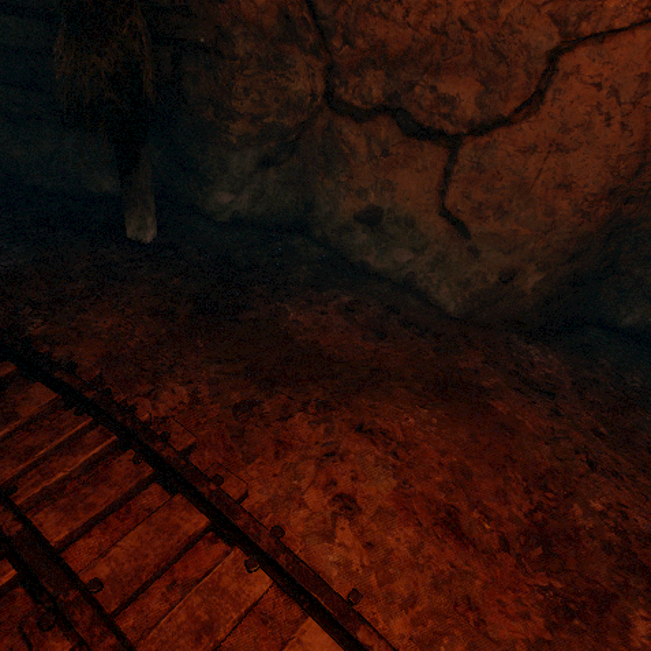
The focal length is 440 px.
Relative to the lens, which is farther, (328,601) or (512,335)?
(512,335)

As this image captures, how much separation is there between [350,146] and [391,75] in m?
0.61

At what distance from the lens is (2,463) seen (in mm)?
2003

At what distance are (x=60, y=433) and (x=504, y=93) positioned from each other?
3801 mm

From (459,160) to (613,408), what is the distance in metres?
2.27

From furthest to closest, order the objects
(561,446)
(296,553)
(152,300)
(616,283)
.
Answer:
(616,283) > (152,300) > (561,446) > (296,553)

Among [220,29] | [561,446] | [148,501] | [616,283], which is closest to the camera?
[148,501]

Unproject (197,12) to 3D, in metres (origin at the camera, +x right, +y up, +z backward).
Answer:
(-1.05, 2.47, -3.69)

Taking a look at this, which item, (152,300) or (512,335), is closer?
(152,300)

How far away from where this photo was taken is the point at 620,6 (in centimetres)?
314

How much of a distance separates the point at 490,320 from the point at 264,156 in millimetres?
2683

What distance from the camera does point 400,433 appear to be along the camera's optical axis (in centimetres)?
264

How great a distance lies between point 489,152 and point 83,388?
136 inches

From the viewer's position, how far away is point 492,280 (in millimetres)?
3926

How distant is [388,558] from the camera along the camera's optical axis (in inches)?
79.0

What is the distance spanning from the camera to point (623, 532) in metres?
2.46

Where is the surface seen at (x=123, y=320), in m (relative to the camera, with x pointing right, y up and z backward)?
(-1.53, 0.03, -3.18)

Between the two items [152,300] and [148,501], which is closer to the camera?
[148,501]

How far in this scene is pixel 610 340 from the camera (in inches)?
166

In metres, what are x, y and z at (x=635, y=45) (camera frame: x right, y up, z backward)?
(1.94, 1.75, -3.20)

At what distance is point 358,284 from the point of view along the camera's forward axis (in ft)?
14.4

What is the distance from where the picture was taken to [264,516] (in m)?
2.09

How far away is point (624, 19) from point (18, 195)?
5332 millimetres
